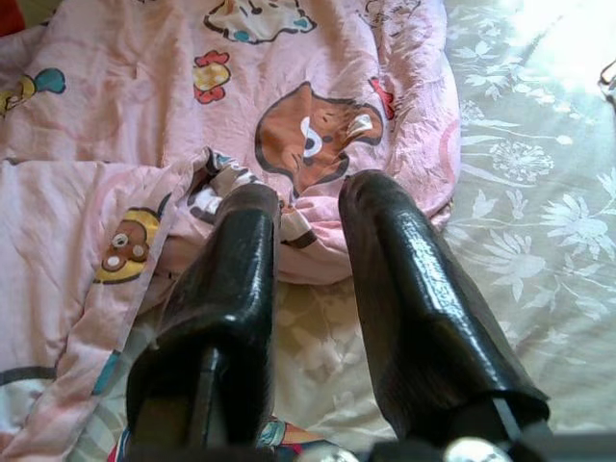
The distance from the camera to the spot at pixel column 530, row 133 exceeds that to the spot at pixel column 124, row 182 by 176 millimeters.
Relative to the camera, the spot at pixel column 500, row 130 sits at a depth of 583 millimeters.
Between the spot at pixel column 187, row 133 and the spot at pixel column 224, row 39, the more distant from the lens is the spot at pixel column 224, row 39.
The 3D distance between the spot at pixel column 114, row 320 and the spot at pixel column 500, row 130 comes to 573 millimeters.
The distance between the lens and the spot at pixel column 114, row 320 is 332 millimeters.
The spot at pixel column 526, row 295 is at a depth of 420 millimeters.
